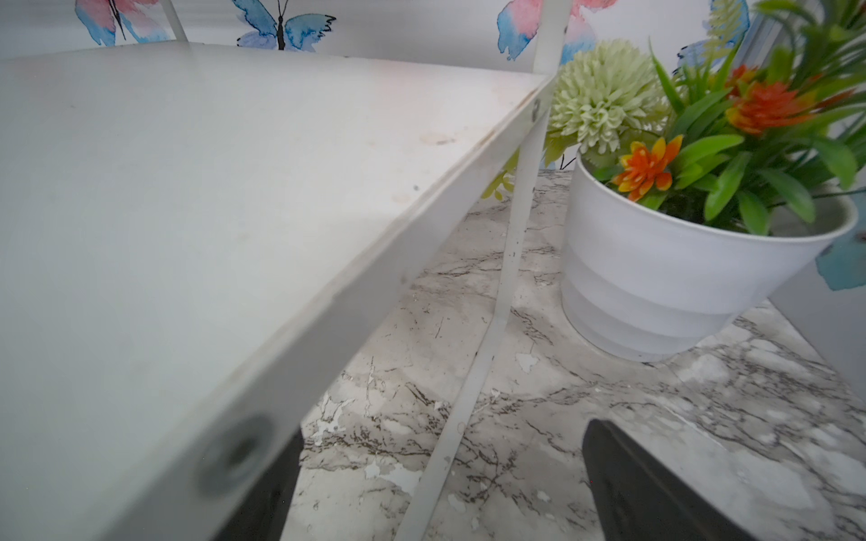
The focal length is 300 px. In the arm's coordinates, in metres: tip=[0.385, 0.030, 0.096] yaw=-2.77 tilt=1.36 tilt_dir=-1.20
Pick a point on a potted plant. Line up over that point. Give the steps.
Potted plant: pixel (768, 156)
Going straight down, the gripper lands at: (436, 528)
Gap right in the picture ~ 0.150 m
Gap up in the picture ~ 0.096 m
Picture right, in the arm's axes = (cos(yaw), sin(yaw)) = (cos(-2.77), sin(-2.77)) = (-0.932, -0.363)
Picture up, in the arm's axes = (-sin(yaw), cos(yaw)) = (0.363, -0.932)
Move = gap right * picture right + gap up * picture up = 0.150 * (-0.932, -0.363) + 0.096 * (0.363, -0.932) = (-0.105, -0.144) m
Target = tip + move = (0.385, 0.030) + (-0.105, -0.144) = (0.280, -0.114) m
Length of the move = sqrt((-0.105)**2 + (-0.144)**2) = 0.178 m
Lined up already (within 0.02 m)? 0.178 >= 0.02, so no
